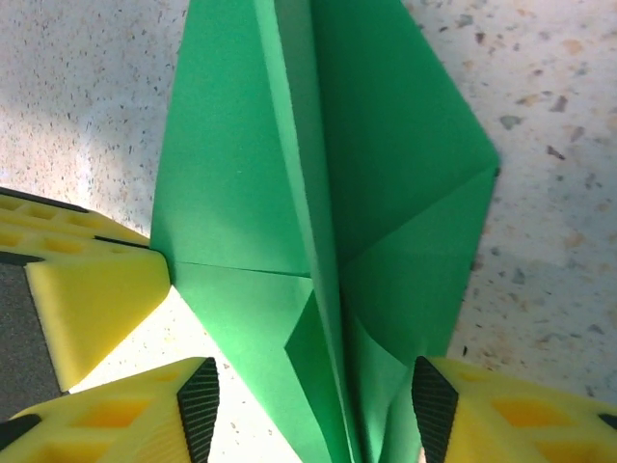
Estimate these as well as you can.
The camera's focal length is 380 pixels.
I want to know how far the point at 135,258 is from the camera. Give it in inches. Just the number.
4.2
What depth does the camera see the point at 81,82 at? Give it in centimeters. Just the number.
21.0
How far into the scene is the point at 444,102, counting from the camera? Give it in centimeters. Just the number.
9.2
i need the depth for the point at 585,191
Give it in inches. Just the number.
3.1
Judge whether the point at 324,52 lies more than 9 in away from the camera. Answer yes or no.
No.
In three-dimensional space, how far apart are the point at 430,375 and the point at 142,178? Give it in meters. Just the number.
0.158
